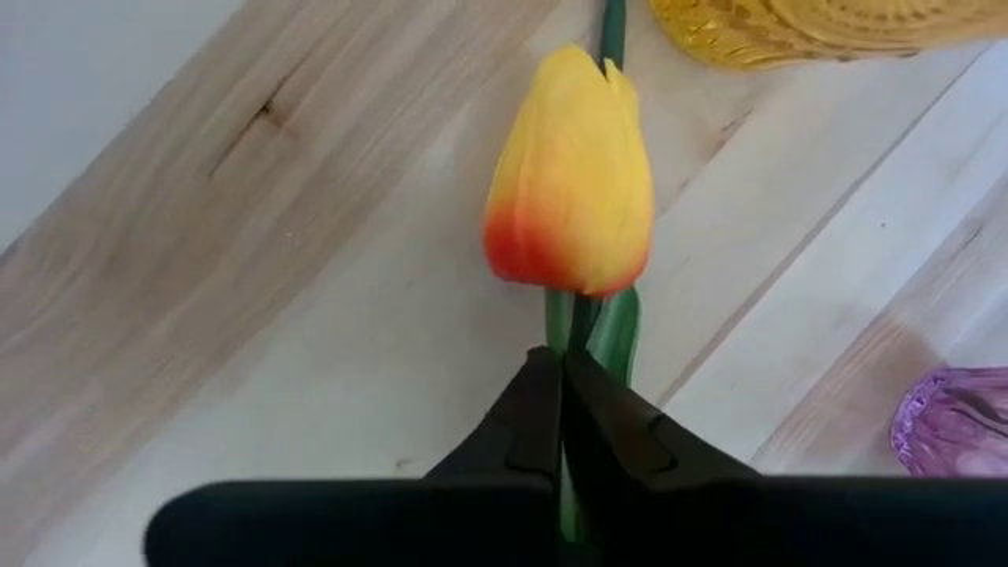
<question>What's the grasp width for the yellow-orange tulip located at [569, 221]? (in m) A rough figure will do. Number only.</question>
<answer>0.03</answer>
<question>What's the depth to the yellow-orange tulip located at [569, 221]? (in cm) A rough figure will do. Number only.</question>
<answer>9</answer>
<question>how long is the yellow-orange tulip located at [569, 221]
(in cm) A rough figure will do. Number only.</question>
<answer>4</answer>
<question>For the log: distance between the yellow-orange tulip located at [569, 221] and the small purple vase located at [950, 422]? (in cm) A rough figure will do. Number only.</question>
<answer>16</answer>
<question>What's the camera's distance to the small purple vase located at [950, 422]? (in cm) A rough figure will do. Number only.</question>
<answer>16</answer>
